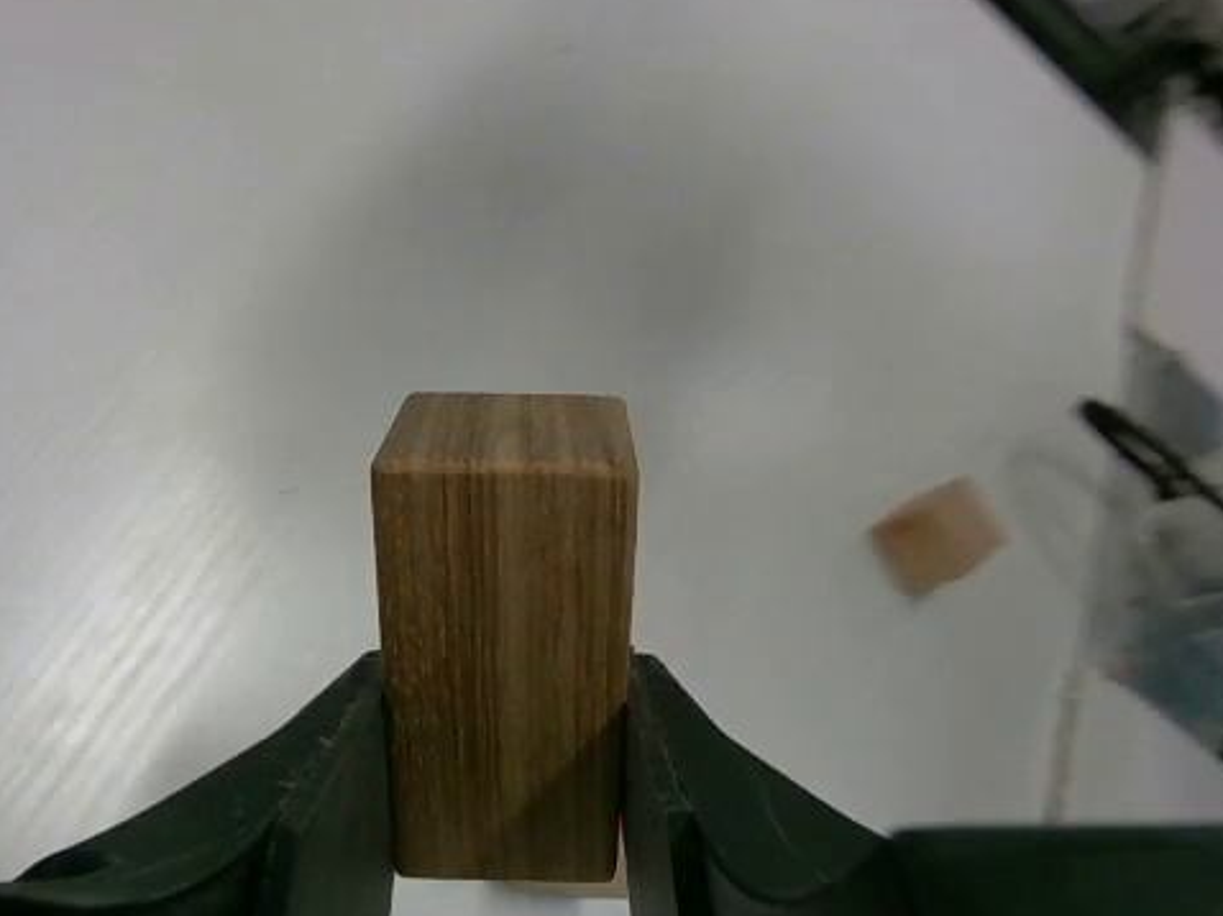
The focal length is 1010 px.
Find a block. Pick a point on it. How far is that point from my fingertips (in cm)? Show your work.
Where the fingertips would meet: at (509, 681), depth ~ 14.9 cm
Block: at (502, 489), depth ~ 11.2 cm
Forward = object depth - fingertip depth = 11.2 - 14.9 = -3.7 cm
Right of the fingertips ~ 0.1 cm
Down from the fingertips ~ -2.6 cm
Distance = sqrt(forward**2 + right**2 + down**2) = sqrt((-3.7)**2 + 0.1**2 + (-2.6)**2) = 4.5 cm
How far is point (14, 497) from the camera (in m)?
0.250
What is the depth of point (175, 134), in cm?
30.0
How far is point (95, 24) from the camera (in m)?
0.298
